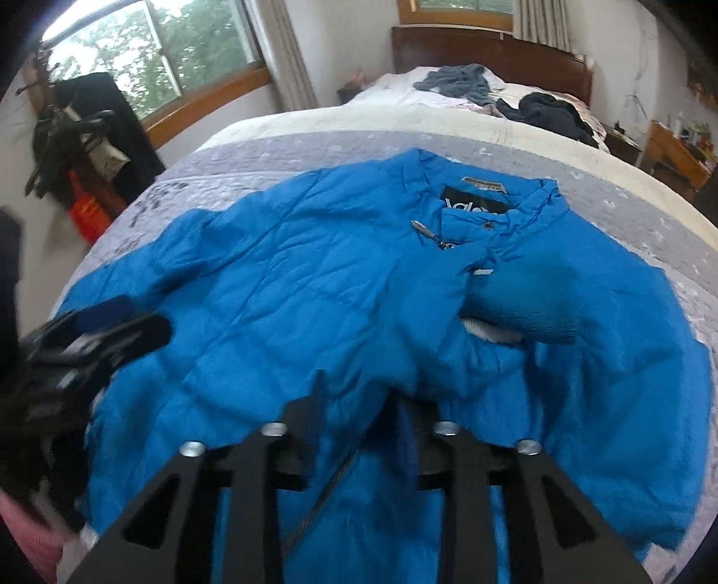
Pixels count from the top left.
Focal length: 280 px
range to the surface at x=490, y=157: 29.6 centimetres.
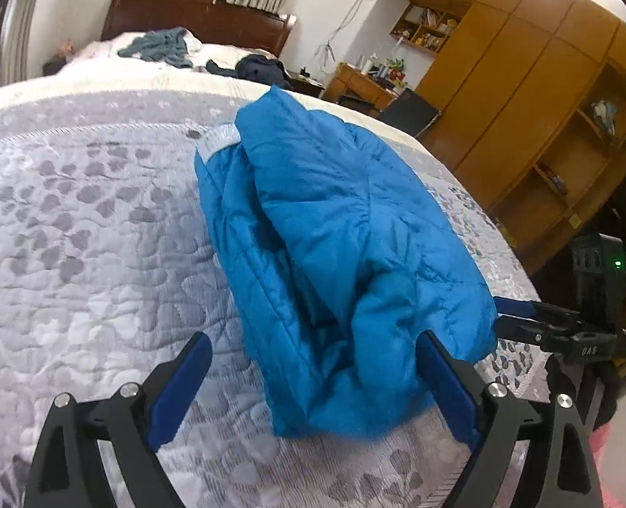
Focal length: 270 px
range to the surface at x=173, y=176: 25.3 centimetres.
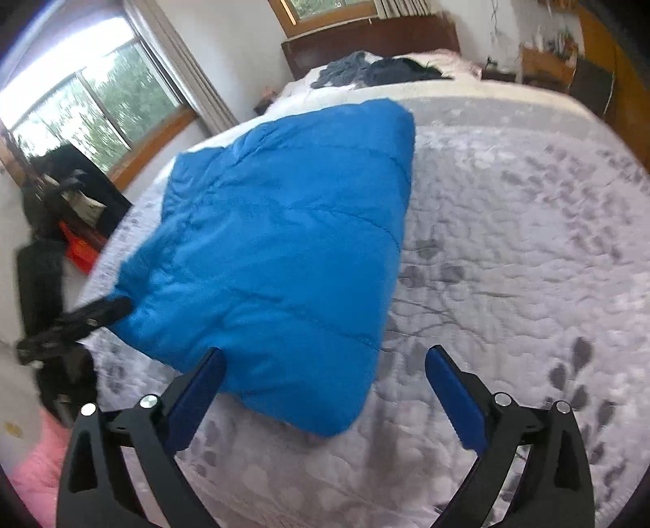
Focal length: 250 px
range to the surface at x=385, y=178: 16.0 centimetres.
